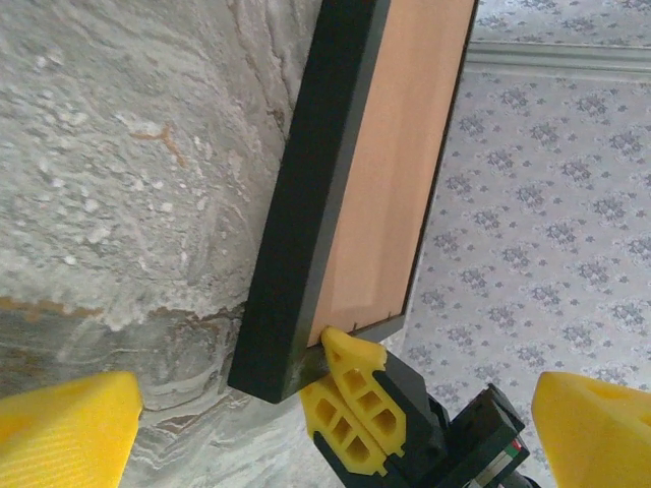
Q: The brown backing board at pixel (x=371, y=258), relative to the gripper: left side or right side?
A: The brown backing board at pixel (x=371, y=258)? right.
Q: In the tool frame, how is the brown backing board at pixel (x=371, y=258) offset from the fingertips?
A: It's 1.0 inches right, 2.3 inches down and 7.1 inches forward in the gripper's frame.
